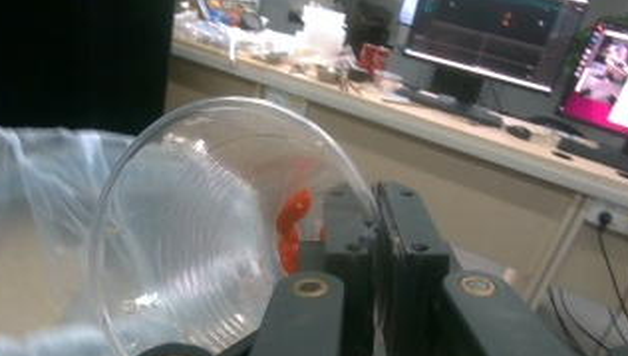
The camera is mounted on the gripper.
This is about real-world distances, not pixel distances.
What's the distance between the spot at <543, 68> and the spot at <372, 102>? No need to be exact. 67 centimeters
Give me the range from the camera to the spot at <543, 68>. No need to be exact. 156 centimeters
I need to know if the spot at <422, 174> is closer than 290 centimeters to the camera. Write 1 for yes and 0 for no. 1
